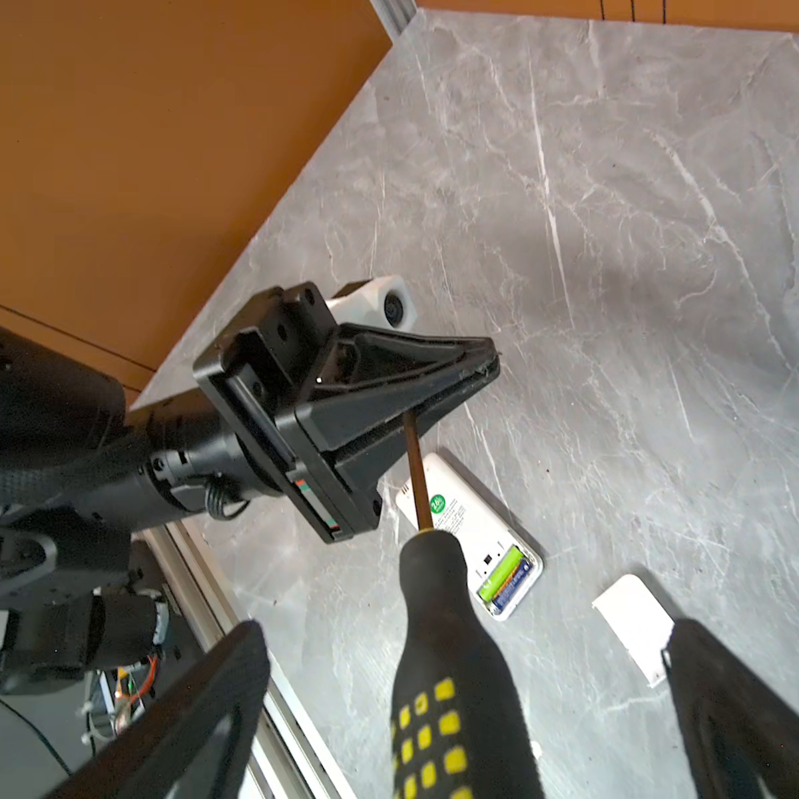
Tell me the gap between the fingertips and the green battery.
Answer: 25.3 centimeters.
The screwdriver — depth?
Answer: 7.9 centimeters.
